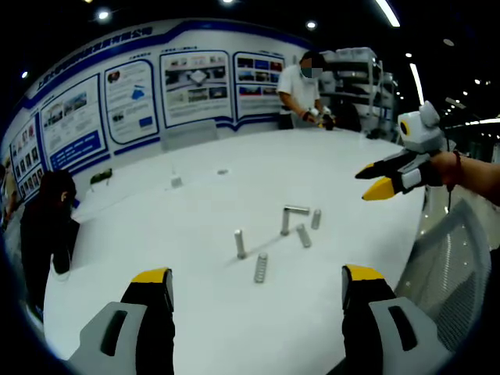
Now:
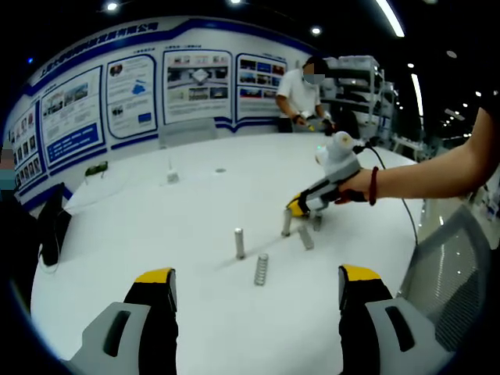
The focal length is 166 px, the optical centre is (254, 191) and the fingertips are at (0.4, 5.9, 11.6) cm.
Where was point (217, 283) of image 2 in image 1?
[220, 282]
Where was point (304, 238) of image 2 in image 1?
[302, 236]
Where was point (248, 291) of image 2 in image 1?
[248, 289]
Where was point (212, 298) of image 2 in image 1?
[215, 296]
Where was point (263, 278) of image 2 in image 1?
[262, 276]
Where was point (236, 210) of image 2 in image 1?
[237, 211]
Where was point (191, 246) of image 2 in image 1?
[195, 248]
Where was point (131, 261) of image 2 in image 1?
[137, 264]
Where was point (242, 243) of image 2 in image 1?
[242, 243]
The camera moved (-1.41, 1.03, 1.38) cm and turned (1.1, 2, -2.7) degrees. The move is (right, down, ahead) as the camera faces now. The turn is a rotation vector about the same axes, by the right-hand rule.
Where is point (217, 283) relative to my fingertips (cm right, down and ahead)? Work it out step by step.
Same point in image 1: (220, 282)
Lens distortion: too large to triangulate
Depth by eye ≈ 20.8 cm
Right of the camera ≈ -5.2 cm
Down from the camera ≈ 13.1 cm
From the fingertips = (right, down, depth) - fingertips = (-5.2, 13.1, 20.8) - (0.4, 5.9, 11.6) = (-5.6, 7.2, 9.2) cm
If I closed now, would that point be between the fingertips? no
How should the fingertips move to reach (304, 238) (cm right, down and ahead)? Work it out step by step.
Same point in image 1: (302, 236)
Lens distortion: small
Corrected for the turn = (302, 236) rotated by (-1.1, -2, 2.7) degrees = (294, 241)
Parallax in x = 294 - 304 = -10 px
Pixels from centre = 294 - 254 = 40 px
Depth = (focal length * move right - pixels from centre * move ahead) / parallax = (166 * (-1.41) - 40 * 1.38) / (-10) = (-234.06 - 55.2) / (-10) = -289.26 / (-10) = 28.9 cm
Right of the camera ≈ 9.3 cm
Down from the camera ≈ 8.7 cm
From the fingertips = (right, down, depth) - fingertips = (9.3, 8.7, 28.9) - (0.4, 5.9, 11.6) = (8.9, 2.8, 17.3) cm
If I closed now, would that point be between the fingertips? no
